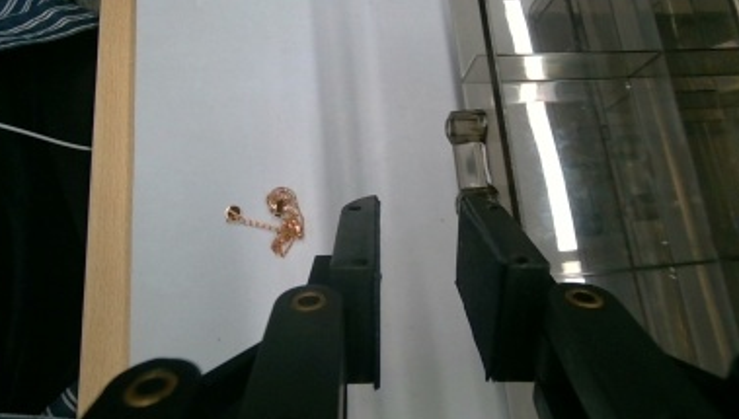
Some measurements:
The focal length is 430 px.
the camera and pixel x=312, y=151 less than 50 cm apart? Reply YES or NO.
YES
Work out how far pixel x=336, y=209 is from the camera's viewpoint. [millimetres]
Around 204 mm
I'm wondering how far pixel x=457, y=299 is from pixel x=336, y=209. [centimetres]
Around 7.2 cm
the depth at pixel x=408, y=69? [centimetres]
Around 22.4 cm
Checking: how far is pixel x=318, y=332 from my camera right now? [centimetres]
Around 6.2 cm
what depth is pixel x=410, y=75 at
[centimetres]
Around 22.4 cm
